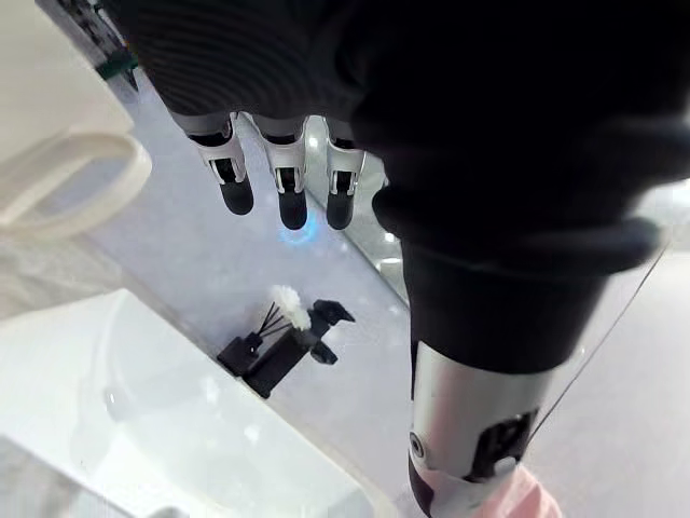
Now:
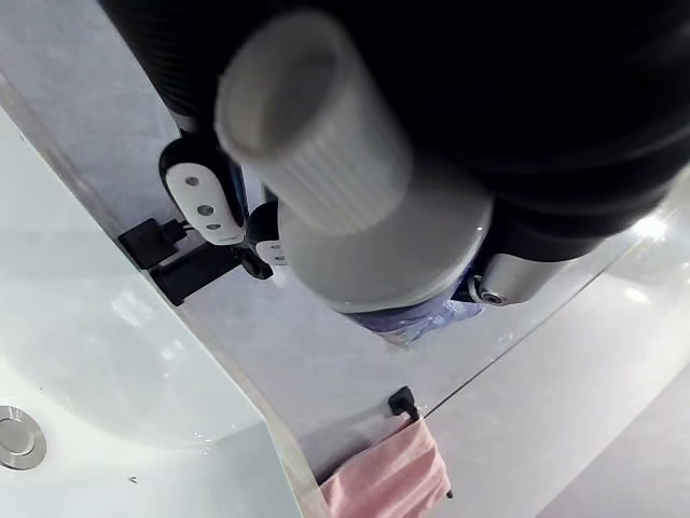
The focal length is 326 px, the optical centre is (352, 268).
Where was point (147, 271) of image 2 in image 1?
[240, 377]
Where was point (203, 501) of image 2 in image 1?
out of view
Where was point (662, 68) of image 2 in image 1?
on the gripper
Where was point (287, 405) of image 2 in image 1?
[374, 466]
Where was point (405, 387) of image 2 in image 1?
hidden
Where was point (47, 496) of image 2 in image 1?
out of view
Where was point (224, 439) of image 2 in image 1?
[331, 509]
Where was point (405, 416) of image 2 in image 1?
hidden
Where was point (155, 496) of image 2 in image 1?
out of view
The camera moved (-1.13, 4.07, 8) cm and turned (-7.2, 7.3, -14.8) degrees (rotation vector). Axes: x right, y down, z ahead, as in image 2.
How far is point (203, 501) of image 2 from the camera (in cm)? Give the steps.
Match in image 1: out of view, so can't triangulate
Depth by eye ≈ 33.9 cm
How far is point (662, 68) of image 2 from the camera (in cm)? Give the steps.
Match in image 1: it moves with the camera, so can't triangulate
Depth by eye ≈ 4.1 cm
